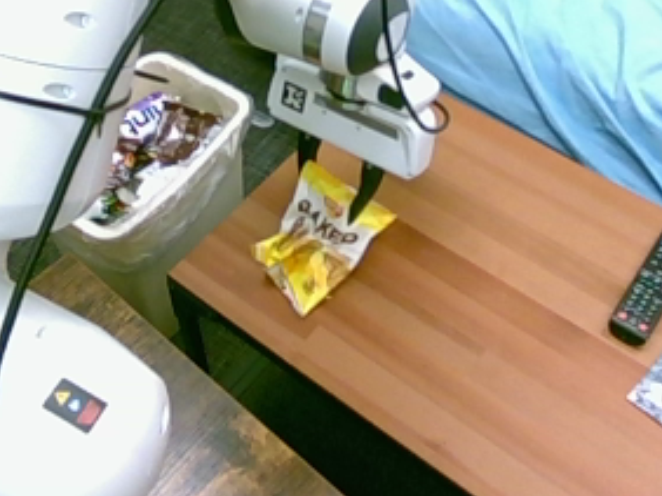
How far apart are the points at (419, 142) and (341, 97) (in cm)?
9.7
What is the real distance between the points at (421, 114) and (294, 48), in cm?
17.2
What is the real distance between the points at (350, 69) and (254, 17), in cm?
10.4
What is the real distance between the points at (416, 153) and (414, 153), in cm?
0.3
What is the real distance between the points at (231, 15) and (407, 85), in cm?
20.2
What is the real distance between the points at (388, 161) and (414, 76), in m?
0.10
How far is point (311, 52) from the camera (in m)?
0.87
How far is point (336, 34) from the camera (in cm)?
84.1
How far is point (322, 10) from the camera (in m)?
0.84
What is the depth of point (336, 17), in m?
0.84
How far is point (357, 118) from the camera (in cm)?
100.0
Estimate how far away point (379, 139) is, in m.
0.99
